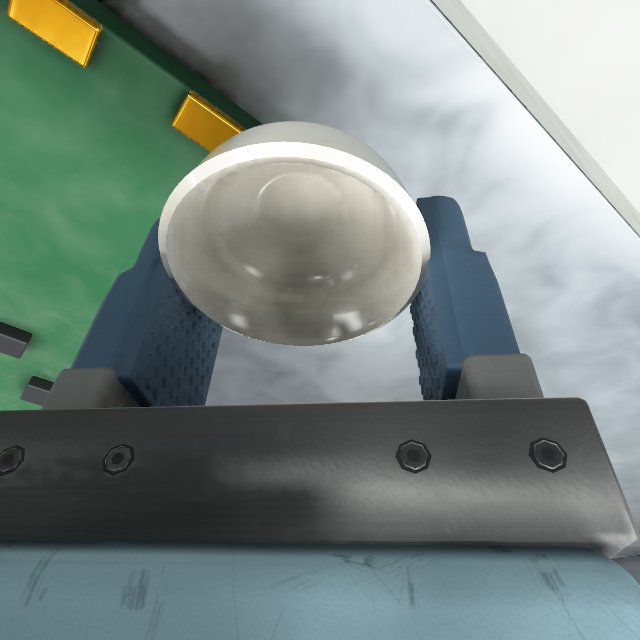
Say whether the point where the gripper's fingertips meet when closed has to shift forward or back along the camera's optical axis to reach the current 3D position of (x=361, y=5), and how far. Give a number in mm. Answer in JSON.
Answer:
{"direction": "forward", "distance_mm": 77}

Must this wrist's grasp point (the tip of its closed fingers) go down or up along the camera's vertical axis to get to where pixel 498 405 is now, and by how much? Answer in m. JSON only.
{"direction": "down", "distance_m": 0.030}

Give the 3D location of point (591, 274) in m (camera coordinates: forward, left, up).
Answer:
(0.333, -0.203, 0.034)

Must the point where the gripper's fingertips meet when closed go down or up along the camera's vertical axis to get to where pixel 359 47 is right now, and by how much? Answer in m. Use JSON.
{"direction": "up", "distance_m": 0.117}

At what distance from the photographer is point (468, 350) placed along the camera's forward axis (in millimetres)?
80

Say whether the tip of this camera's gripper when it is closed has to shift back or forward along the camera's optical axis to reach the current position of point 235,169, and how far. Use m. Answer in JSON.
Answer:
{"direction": "back", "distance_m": 0.048}

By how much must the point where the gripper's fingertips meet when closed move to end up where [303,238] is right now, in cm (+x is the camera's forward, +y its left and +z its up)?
(-0.9, 0.1, 0.4)

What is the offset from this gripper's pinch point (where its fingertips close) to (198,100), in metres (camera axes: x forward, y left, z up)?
(0.090, 0.057, 0.091)

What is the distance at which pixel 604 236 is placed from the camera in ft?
1.001

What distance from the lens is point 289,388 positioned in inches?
18.72

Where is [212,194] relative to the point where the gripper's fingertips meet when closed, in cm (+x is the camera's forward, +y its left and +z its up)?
(-2.6, 2.2, 1.2)

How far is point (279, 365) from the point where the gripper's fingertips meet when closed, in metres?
0.320

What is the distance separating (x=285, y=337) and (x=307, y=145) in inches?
2.21

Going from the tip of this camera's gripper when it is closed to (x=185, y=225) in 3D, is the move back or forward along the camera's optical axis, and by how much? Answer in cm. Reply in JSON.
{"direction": "back", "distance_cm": 3.3}

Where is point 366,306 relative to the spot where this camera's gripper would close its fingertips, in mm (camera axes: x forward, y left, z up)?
(-13, -15, -14)

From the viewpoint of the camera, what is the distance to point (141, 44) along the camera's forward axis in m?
0.214

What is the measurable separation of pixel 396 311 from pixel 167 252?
5.5cm

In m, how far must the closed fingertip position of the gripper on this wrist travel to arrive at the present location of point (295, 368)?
0.323

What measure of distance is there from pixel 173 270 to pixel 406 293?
0.177ft

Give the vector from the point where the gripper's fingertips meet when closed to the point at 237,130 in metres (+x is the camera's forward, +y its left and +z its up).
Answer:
(0.101, 0.040, 0.081)
